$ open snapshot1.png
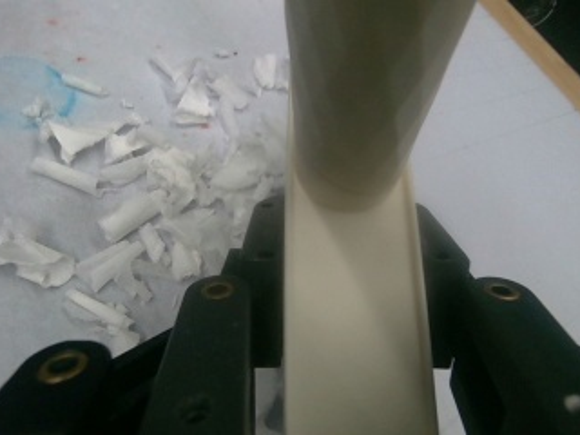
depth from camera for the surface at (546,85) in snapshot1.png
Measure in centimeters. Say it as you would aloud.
thirty-three centimetres
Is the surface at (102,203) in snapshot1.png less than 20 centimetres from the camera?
yes
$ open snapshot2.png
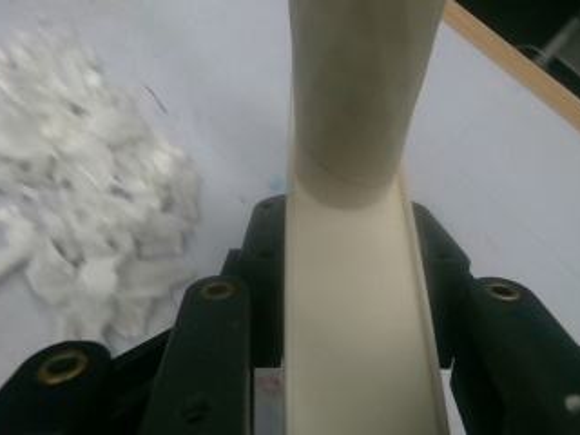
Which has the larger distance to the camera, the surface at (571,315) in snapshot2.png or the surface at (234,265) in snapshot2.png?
the surface at (571,315) in snapshot2.png
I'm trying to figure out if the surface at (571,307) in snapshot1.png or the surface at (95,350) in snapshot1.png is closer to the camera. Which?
the surface at (95,350) in snapshot1.png
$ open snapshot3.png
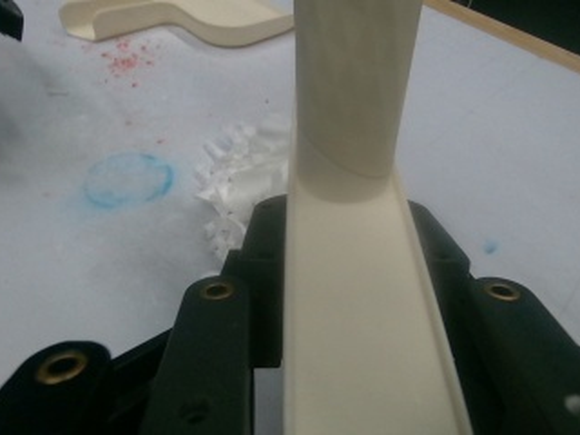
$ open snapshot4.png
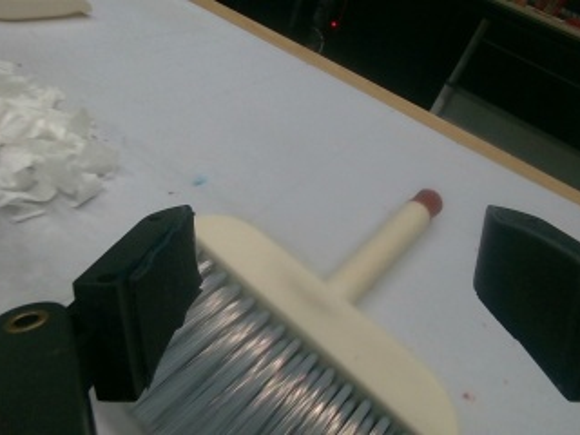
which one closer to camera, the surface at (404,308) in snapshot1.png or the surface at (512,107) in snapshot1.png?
the surface at (404,308) in snapshot1.png
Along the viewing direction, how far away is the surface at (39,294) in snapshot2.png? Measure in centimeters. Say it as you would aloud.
sixteen centimetres
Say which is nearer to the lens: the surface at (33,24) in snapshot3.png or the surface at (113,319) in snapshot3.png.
the surface at (113,319) in snapshot3.png
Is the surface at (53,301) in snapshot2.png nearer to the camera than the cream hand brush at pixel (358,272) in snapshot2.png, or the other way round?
the cream hand brush at pixel (358,272) in snapshot2.png
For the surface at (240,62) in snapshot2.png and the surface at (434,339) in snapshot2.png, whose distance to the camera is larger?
the surface at (240,62) in snapshot2.png
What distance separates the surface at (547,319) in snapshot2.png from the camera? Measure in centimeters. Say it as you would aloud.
six centimetres
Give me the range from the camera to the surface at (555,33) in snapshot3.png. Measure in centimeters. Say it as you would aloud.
one hundred forty-six centimetres
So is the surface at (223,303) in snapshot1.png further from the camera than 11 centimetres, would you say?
no
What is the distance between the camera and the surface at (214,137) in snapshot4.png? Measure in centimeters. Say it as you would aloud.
thirty-one centimetres
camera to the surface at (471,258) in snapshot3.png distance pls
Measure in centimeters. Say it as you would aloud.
twenty-one centimetres
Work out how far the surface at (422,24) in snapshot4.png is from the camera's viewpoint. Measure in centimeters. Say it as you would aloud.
one hundred fifty-nine centimetres
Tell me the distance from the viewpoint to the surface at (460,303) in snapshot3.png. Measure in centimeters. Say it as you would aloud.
seven centimetres
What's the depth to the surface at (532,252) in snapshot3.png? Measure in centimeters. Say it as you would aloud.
twenty-two centimetres
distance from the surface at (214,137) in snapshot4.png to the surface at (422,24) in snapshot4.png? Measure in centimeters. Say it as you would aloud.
one hundred sixty centimetres
